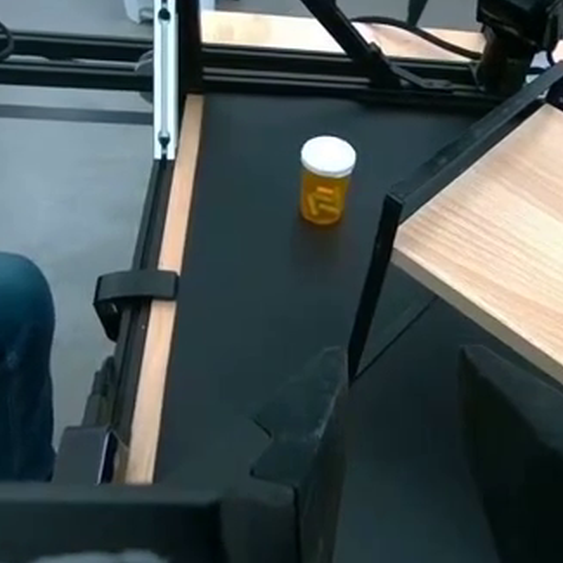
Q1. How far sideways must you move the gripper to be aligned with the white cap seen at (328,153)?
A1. 0.027 meters to the left

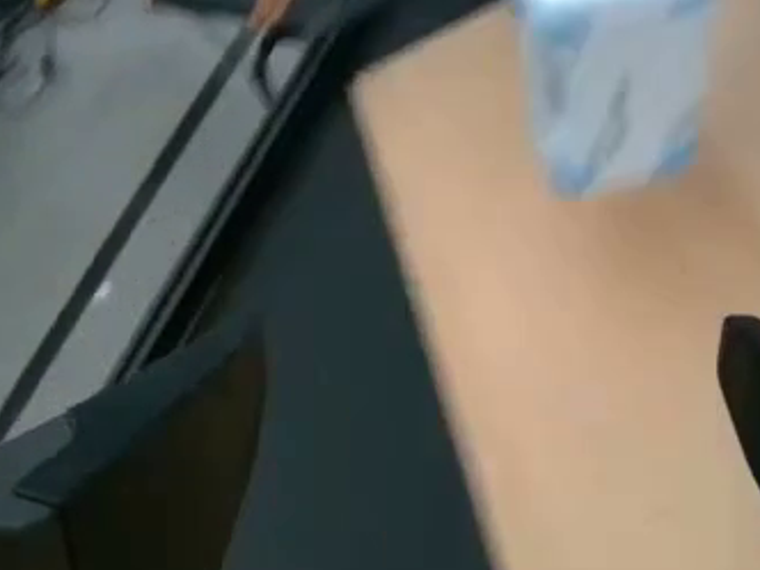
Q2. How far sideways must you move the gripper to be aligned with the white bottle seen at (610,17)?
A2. 0.025 meters to the right

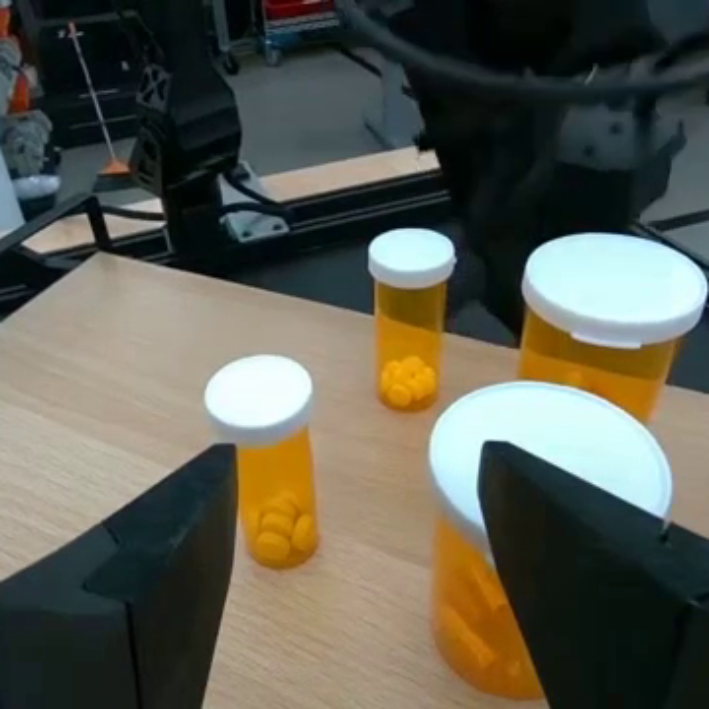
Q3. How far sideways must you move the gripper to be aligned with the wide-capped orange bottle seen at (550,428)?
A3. 0.041 meters to the right

